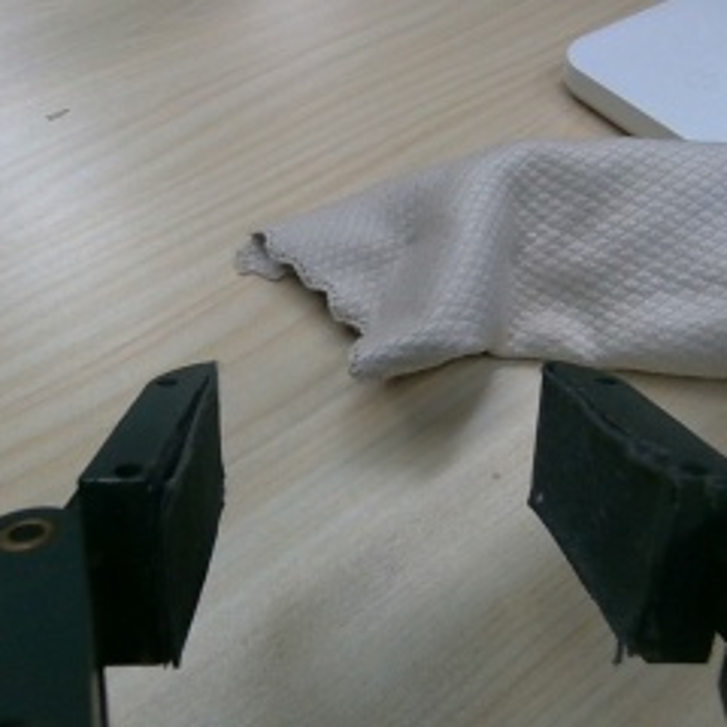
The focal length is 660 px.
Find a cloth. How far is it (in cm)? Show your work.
Position in the image: (622, 252)
Edge pixels: (543, 143), (543, 355)
Span in pixels = 355 - 143 = 212 px
True span ≈ 5.2 cm
Distance from the camera = focal length × true span / span in pixels = 660 × 5.2 / 212 = 16.2 cm
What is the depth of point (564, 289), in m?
0.17
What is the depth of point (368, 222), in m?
0.18
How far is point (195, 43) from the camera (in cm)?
27.6
